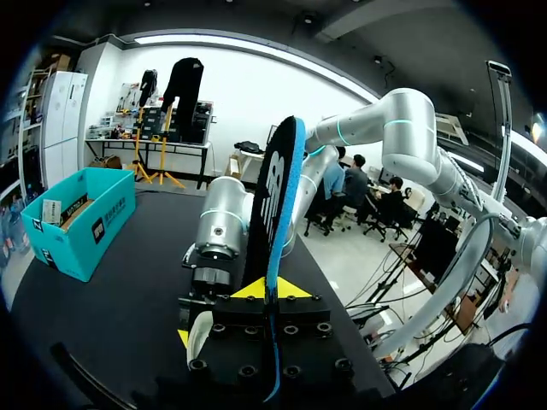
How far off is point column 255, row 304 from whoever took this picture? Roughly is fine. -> 79mm
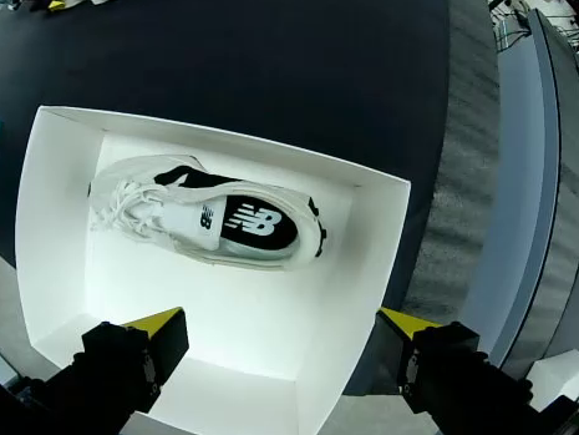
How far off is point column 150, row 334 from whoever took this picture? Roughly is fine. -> 73mm
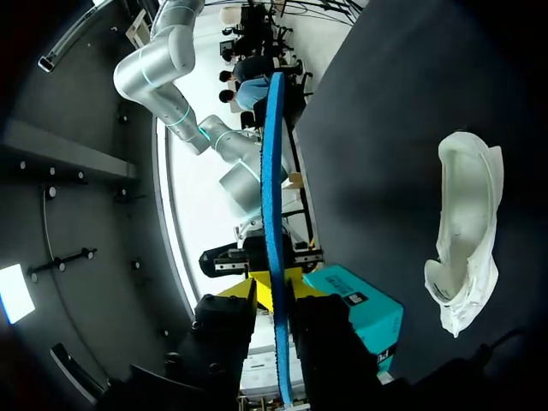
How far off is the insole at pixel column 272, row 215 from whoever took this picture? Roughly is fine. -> 84mm
